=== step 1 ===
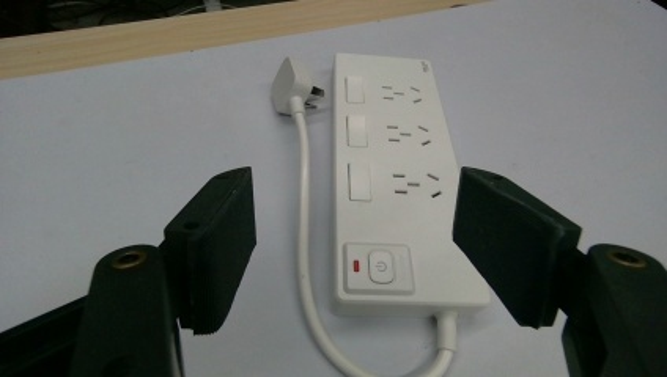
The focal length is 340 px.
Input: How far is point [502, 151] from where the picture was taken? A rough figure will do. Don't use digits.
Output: Eleven inches.
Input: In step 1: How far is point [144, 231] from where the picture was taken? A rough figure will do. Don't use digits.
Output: Eight inches.
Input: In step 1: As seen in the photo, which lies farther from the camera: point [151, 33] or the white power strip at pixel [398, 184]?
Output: Point [151, 33].
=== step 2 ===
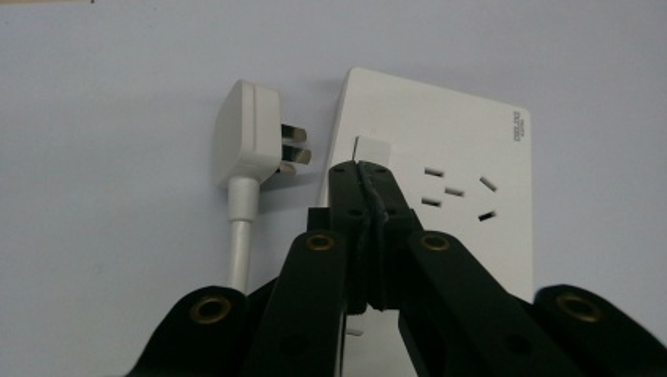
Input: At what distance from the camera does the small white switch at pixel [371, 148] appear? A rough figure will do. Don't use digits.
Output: Five inches.
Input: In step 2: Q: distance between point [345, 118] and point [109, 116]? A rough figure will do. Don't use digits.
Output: Four inches.
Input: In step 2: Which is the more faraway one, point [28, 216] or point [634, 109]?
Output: Point [634, 109].
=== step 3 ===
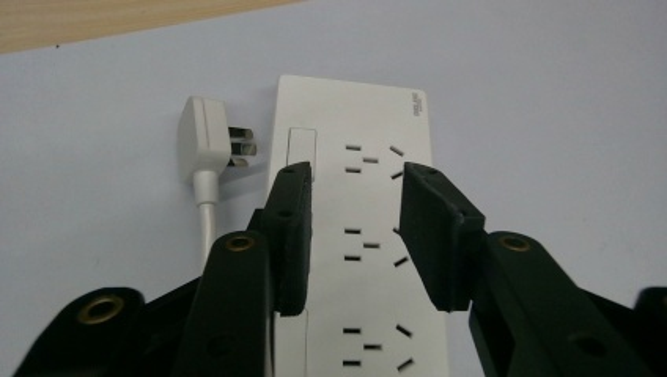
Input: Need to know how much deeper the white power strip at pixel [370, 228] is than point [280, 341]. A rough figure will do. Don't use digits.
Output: One inch.
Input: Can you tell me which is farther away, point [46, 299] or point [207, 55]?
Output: Point [207, 55].
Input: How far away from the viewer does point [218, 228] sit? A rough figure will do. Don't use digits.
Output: Seven inches.
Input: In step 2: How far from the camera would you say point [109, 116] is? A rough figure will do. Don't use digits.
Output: Six inches.
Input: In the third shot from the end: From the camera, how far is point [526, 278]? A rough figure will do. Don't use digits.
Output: Three inches.
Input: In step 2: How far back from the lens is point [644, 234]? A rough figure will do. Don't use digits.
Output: Seven inches.
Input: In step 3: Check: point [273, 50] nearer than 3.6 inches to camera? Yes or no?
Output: No.
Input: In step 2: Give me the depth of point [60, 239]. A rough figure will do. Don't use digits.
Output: Five inches.
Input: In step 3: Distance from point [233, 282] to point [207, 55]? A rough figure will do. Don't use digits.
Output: Eight inches.
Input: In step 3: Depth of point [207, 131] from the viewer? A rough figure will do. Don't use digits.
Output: Six inches.
